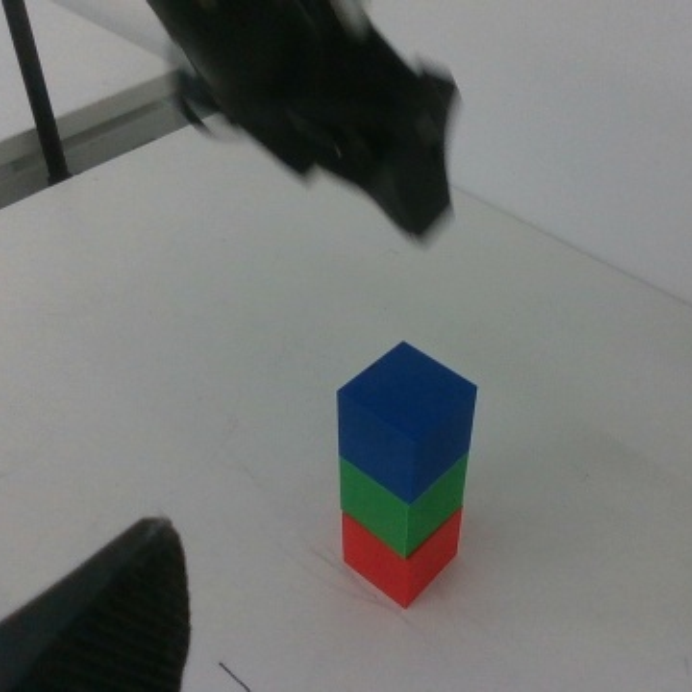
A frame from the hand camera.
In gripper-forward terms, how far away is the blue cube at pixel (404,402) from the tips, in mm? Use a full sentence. Moving straight along its axis, the tool tip reaches the level of the blue cube at pixel (404,402) after 289 mm.
